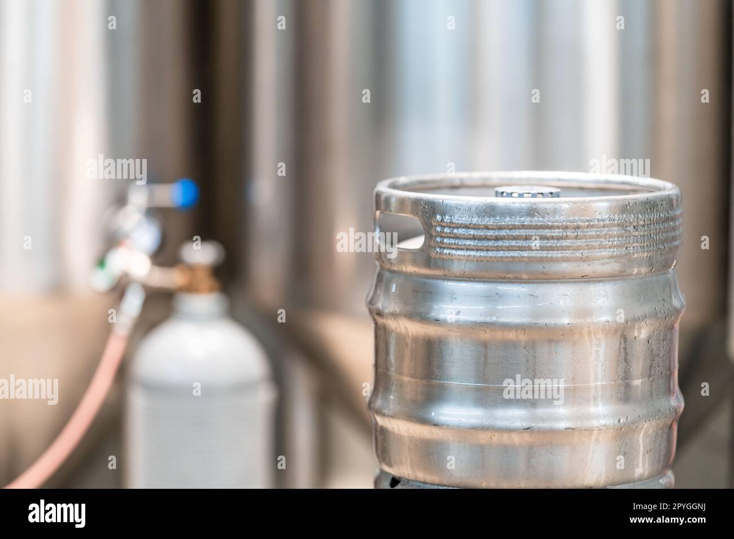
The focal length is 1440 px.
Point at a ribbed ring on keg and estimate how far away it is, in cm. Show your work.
Pixel: (536, 224)
Opposite edges: (375, 220), (679, 226)
Apparent size = √((679 − 375)² + (226 − 220)²) = 304 px
True size ≈ 27.8 cm
Depth = focal length × true size ÷ apparent size = 1440 × 27.8 ÷ 304 = 131.7 cm
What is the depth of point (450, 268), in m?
1.337
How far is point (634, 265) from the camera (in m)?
1.337
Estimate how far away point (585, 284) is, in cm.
132.8
